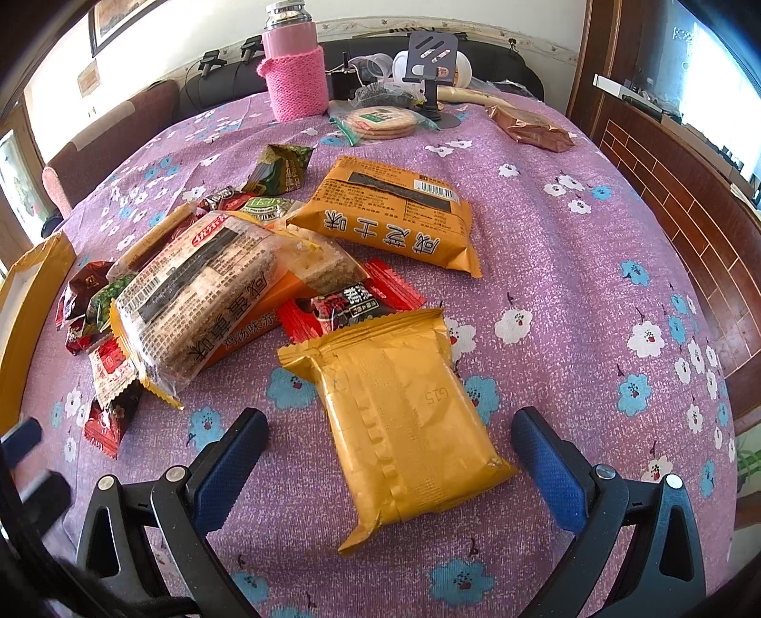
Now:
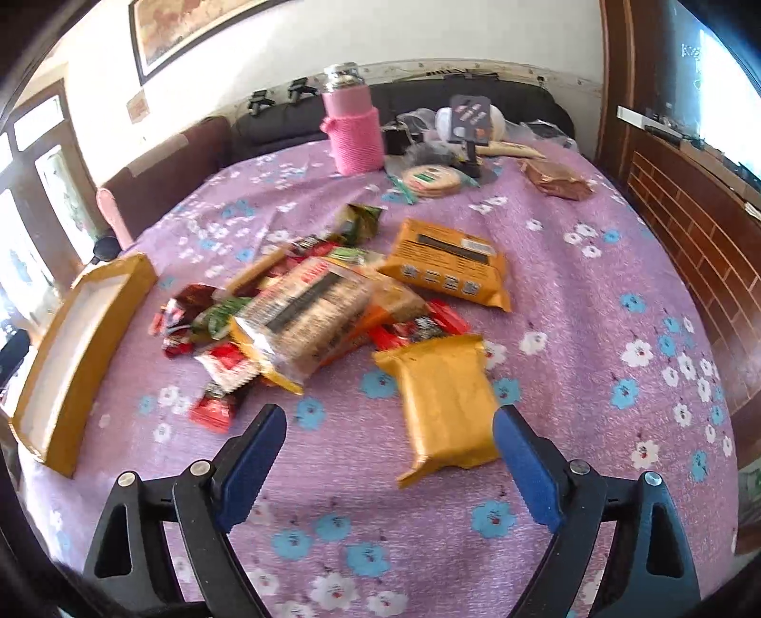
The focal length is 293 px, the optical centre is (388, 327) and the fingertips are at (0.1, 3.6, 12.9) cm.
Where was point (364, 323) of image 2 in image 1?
[268, 298]
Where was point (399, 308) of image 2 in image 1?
[320, 273]
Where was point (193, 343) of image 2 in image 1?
[92, 336]
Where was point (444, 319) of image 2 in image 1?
[386, 287]
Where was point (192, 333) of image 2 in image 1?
[87, 324]
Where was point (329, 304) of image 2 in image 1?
[214, 275]
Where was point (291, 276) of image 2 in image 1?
[182, 239]
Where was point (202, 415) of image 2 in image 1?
[94, 431]
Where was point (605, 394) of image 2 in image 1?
[610, 395]
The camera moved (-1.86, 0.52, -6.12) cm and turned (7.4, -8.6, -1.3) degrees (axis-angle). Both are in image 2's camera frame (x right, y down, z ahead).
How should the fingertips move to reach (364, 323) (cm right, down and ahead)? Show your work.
In image 1: (268, 298)
Lens distortion: too large to triangulate
Depth by eye ≈ 18.9 cm
Right of the camera = (x − centre x) × depth / focal length = (364 − 388) × 18.9 / 293 = -1.5 cm
Down from the camera = (y − centre y) × depth / focal length = (323 − 327) × 18.9 / 293 = -0.3 cm
From the fingertips = (right, down, depth) − fingertips = (-1.5, -0.3, 18.9) − (0.1, 3.6, 12.9) = (-1.6, -3.9, 6.0) cm
If I closed now, would that point be between the fingertips? no
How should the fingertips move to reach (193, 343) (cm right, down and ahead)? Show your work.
In image 1: (92, 336)
Lens distortion: too large to triangulate
Depth by eye ≈ 21.3 cm
Right of the camera ≈ -16.8 cm
Down from the camera ≈ 1.4 cm
From the fingertips = (right, down, depth) − fingertips = (-16.8, 1.4, 21.3) − (0.1, 3.6, 12.9) = (-16.9, -2.2, 8.4) cm
If I closed now, would that point be between the fingertips? no
